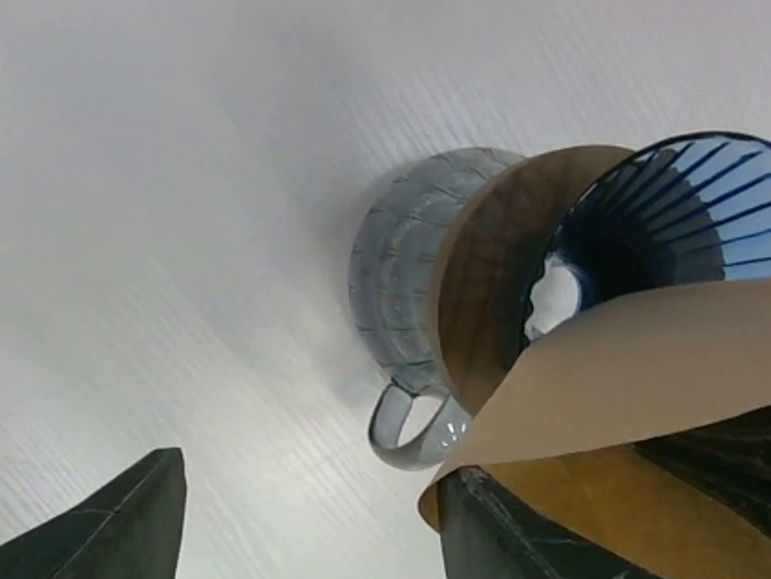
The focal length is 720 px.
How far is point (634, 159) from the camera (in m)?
0.17
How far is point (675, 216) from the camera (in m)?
0.20
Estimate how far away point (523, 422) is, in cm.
14.5
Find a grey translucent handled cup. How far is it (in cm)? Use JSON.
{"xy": [404, 229], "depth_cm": 28.3}
